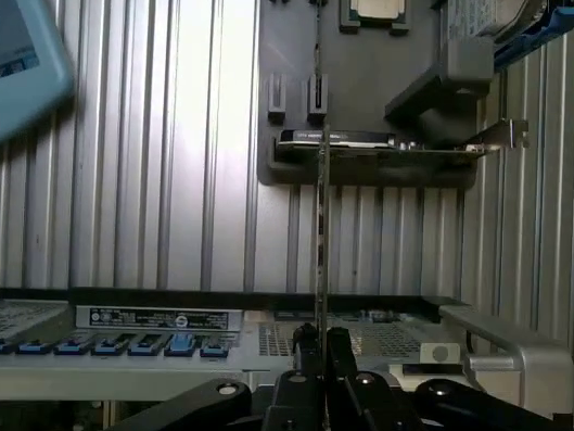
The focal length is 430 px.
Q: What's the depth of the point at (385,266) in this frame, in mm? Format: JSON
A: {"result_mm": 399}
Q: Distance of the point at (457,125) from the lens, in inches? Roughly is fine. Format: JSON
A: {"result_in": 16}
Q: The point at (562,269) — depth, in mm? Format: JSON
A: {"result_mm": 415}
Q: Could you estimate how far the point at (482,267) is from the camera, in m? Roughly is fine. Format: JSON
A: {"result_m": 0.41}
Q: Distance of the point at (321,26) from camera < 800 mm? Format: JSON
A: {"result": true}
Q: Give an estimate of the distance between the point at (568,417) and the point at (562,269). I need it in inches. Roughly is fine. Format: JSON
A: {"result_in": 9}
